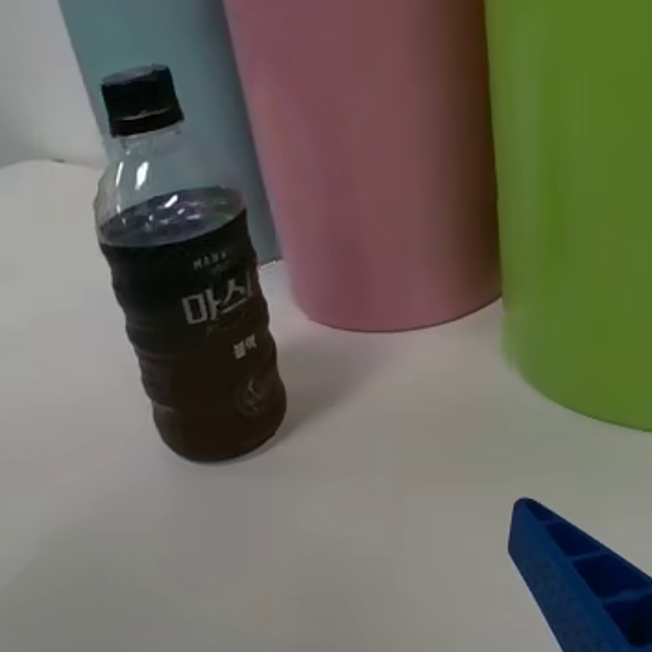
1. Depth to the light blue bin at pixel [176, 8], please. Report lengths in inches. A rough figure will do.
18 inches
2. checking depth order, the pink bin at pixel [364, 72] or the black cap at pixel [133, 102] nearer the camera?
the black cap
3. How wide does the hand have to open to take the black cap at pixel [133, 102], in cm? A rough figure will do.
3 centimetres
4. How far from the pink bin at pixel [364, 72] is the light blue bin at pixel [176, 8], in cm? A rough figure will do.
15 centimetres
